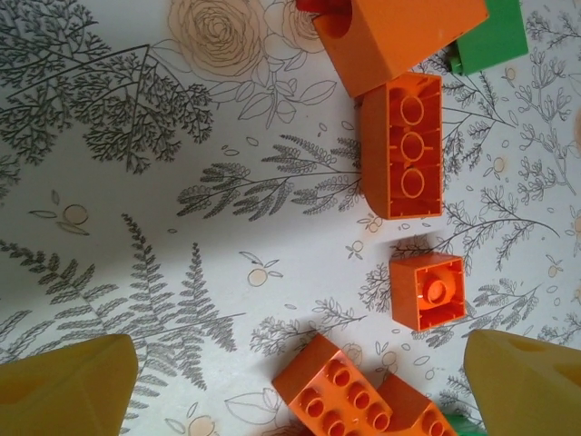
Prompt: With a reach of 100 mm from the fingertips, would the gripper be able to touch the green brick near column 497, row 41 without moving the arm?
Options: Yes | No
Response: No

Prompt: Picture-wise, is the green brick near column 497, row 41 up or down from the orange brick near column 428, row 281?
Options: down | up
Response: up

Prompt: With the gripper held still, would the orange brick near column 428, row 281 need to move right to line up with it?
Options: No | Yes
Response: No

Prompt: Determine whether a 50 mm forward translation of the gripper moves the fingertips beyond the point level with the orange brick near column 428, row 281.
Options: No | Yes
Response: No

